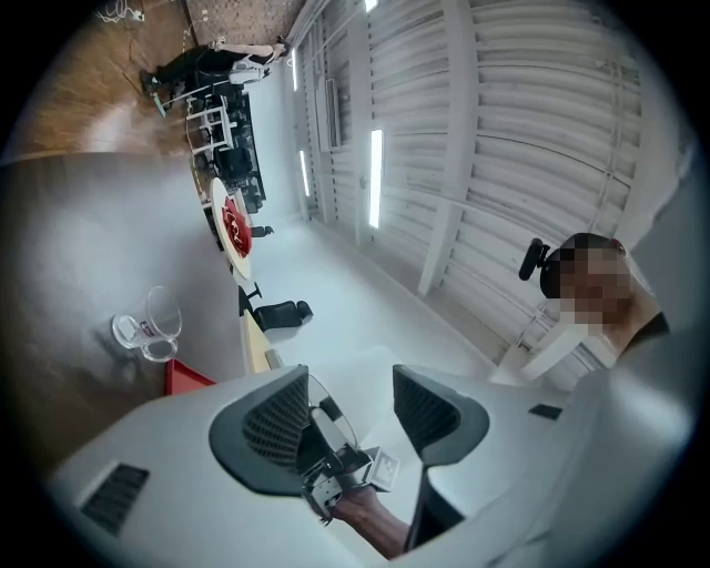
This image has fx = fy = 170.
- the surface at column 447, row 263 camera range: 2.19 m.
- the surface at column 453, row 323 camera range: 2.01 m.
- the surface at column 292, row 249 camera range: 4.09 m.
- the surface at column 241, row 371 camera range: 0.61 m.
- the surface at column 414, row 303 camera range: 2.49 m.
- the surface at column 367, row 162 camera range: 2.60 m.
